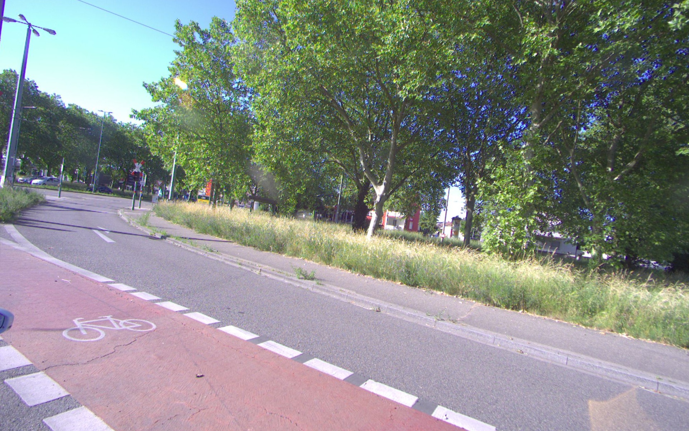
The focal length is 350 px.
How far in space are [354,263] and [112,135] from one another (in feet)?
290

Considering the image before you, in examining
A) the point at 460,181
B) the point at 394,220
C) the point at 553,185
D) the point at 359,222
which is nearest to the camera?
the point at 553,185

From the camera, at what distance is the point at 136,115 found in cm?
2392

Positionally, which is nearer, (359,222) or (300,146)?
(300,146)

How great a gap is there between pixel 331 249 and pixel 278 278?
11.2 ft

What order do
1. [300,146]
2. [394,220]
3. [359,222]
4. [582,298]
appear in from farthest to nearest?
[394,220] → [359,222] → [300,146] → [582,298]

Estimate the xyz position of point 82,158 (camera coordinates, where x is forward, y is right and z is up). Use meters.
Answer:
(70.17, -52.20, 12.77)

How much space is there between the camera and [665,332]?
646 centimetres

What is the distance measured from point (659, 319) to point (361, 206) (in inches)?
1035

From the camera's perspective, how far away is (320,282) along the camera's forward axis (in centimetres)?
827

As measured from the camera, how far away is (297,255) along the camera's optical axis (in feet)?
39.6

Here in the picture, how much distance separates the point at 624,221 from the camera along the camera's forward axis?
59.3 feet

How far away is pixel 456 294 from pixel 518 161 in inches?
257

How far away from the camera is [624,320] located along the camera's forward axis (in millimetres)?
6841

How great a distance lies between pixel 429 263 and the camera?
9.11 m

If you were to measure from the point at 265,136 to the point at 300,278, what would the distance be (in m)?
12.1

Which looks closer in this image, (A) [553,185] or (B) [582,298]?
(B) [582,298]

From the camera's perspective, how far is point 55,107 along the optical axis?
224ft

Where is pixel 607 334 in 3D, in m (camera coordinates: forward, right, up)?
(6.59, 4.86, -1.95)

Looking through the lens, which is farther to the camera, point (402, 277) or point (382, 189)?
point (382, 189)

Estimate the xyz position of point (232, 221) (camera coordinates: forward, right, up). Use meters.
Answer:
(15.95, -5.10, 0.16)

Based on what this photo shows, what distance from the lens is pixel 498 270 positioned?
8870 mm

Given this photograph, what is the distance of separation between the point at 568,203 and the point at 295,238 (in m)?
19.4
